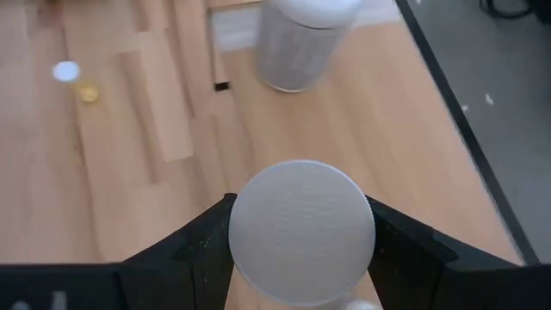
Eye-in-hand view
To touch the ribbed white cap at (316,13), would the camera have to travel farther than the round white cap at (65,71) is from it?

no

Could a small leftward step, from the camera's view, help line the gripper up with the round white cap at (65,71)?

yes

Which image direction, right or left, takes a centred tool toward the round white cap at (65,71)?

left

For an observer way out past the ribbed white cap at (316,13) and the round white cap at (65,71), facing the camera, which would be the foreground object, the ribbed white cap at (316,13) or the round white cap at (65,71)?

the round white cap

